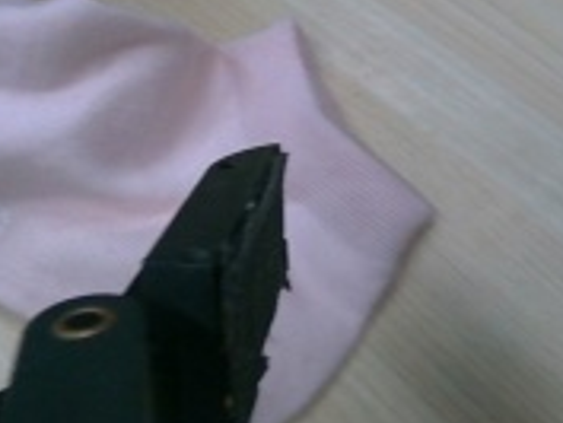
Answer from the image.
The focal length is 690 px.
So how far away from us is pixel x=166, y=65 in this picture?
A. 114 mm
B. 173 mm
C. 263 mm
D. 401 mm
B
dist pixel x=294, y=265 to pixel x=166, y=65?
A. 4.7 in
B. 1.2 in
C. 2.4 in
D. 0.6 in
C
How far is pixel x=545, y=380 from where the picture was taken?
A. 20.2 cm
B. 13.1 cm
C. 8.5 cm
B
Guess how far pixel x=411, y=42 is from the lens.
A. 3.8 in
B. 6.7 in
B
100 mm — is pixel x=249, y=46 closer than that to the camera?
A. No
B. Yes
A
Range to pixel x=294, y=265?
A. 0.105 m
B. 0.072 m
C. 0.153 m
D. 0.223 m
C
